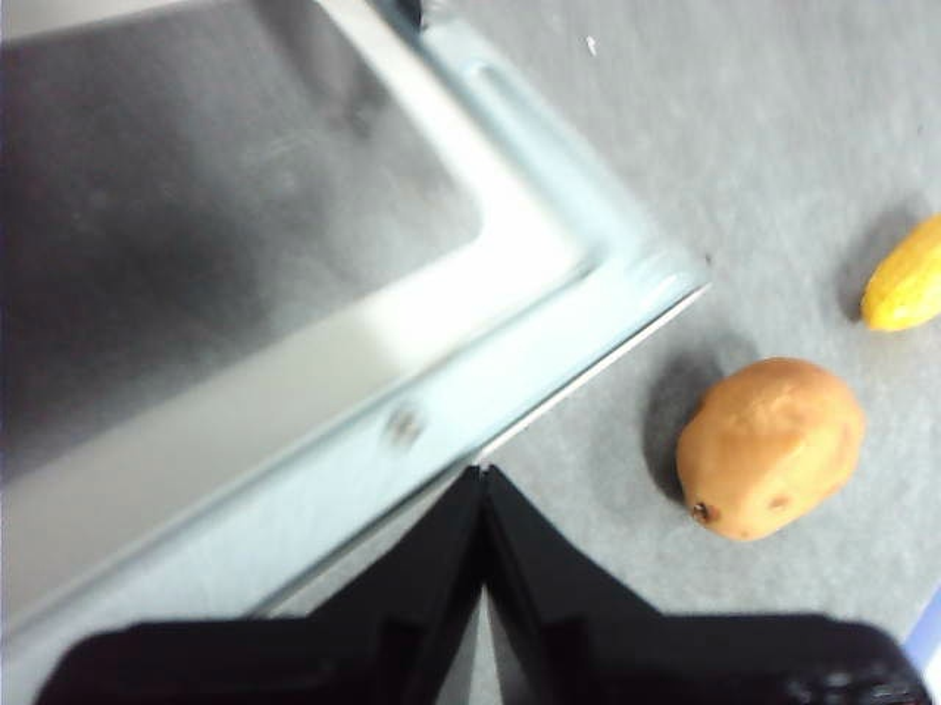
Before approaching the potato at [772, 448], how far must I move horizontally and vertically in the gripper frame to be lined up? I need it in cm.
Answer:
right: 11.1 cm, then down: 5.4 cm
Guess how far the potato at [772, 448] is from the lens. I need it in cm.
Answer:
roughly 25.9 cm
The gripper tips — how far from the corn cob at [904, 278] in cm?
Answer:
roughly 34.0 cm
